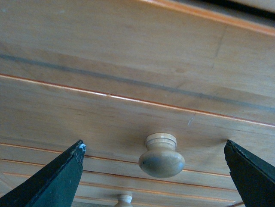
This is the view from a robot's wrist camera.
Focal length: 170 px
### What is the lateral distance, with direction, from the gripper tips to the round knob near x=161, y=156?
right by 0.4 cm

